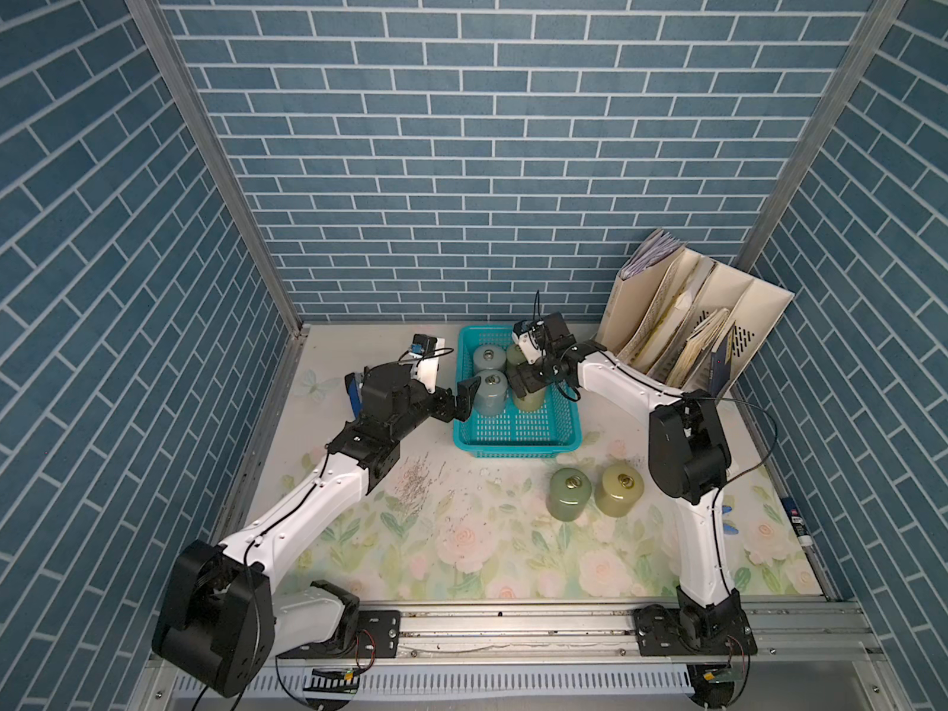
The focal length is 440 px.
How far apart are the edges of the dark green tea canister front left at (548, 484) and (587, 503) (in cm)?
8.3
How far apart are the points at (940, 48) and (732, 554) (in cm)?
88.3
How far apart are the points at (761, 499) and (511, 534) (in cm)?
53.9
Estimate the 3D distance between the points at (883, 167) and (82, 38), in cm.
124.9
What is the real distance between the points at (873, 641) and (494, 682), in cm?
66.0
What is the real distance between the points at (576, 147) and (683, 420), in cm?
60.1
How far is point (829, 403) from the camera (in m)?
0.85
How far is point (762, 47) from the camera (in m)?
0.77
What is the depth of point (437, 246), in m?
1.08
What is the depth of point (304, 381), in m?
1.11
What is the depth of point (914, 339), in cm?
68.0
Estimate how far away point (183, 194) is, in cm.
82.1
